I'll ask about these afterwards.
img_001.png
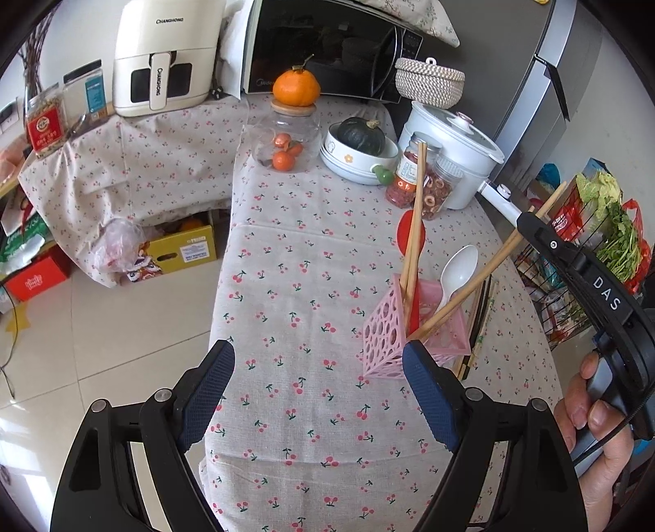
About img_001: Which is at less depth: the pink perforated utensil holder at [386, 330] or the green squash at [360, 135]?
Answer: pink perforated utensil holder
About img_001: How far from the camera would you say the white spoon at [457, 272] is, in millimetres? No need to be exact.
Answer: 218
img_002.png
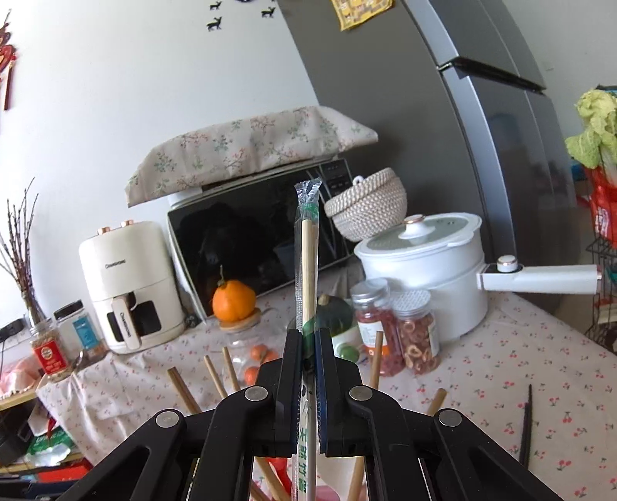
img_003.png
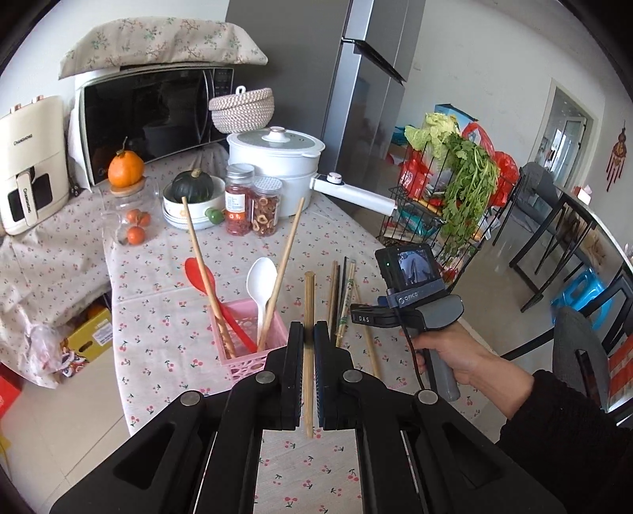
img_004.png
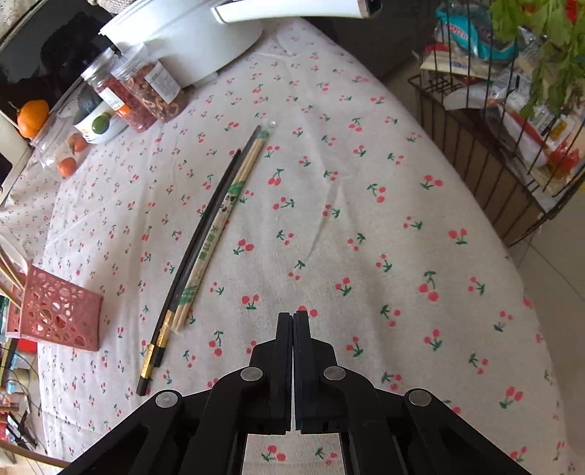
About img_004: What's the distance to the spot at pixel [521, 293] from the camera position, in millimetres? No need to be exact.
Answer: 127
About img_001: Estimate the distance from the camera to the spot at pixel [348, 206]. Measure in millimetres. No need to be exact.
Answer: 426
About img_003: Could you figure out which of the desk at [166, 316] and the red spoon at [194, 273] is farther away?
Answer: desk
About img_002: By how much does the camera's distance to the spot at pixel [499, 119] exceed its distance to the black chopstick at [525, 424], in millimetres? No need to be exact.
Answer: 306
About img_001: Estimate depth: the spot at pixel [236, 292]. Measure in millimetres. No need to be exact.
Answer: 291
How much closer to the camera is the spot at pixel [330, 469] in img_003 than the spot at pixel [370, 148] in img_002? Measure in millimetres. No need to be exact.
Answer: 627
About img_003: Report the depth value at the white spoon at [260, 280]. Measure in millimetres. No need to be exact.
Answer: 267
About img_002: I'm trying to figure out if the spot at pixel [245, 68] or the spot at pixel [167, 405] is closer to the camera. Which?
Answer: spot at pixel [167, 405]
